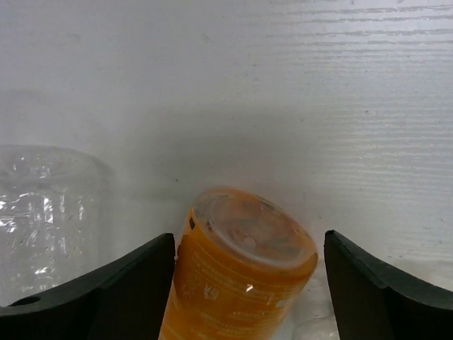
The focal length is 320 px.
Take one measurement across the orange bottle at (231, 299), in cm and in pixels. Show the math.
Actual size ~ 5.1 cm
Edge pixels: (172, 280), (284, 317)
Size in pixels = sqrt((284 - 172)**2 + (317 - 280)**2) = 118 px
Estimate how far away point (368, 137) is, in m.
0.157
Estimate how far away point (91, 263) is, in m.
0.201
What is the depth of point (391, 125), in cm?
15.4
